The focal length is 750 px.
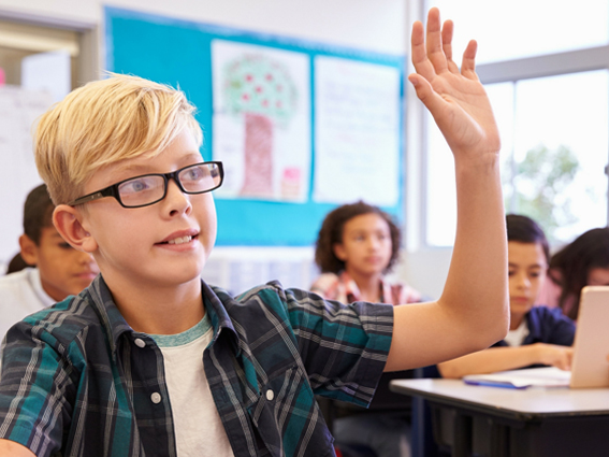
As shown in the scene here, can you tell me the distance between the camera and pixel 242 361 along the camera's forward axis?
103 centimetres

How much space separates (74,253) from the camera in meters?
2.05

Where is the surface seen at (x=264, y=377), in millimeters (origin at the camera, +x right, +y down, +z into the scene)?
(-54, 204, 1026)

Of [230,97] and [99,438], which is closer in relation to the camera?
[99,438]

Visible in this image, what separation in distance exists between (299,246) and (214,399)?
482 cm

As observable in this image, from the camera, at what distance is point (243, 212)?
5.50 m

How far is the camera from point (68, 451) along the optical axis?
2.96ft

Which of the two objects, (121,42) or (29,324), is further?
(121,42)

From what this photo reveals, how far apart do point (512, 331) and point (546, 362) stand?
0.31 metres

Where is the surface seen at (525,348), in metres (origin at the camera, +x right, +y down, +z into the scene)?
(0.64, 0.35, 2.17)

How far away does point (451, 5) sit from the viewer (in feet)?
21.3

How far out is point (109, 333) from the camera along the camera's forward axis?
3.17 ft

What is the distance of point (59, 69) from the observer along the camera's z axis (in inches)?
188

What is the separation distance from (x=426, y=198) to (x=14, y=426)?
19.4 feet

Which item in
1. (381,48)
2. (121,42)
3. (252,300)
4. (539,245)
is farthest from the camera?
(381,48)

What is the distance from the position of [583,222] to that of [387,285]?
102 inches

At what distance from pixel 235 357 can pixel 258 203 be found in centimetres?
457

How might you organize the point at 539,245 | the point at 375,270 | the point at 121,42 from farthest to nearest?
the point at 121,42
the point at 375,270
the point at 539,245

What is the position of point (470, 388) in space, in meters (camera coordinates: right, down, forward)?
(0.42, 0.41, 1.90)

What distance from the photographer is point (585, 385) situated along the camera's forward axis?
1.92 meters

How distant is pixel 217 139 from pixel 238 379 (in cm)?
447

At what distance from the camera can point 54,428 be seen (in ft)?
2.81

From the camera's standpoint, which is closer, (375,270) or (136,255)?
(136,255)
